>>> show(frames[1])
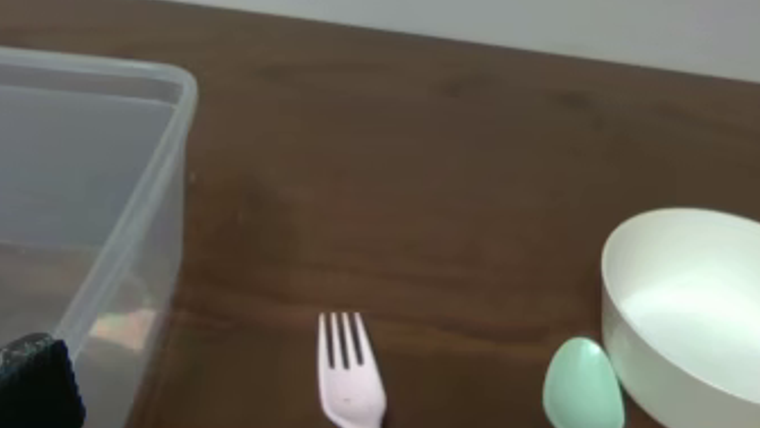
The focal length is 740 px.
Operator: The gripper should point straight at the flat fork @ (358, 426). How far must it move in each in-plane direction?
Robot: 23 mm left, 148 mm down
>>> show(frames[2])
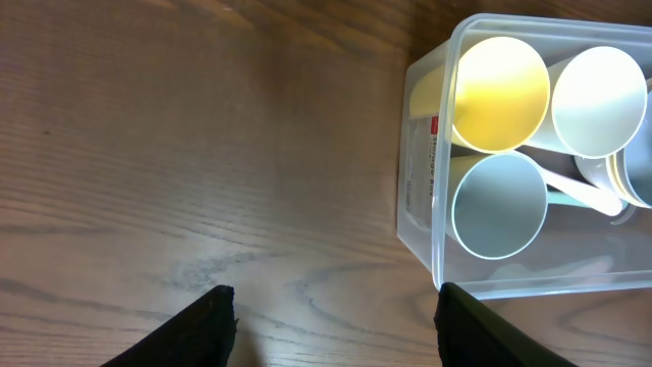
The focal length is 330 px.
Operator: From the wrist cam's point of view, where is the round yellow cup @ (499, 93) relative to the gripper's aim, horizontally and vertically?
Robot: 133 mm right, 23 mm up
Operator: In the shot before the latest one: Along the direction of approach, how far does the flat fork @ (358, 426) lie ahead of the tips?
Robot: 139 mm
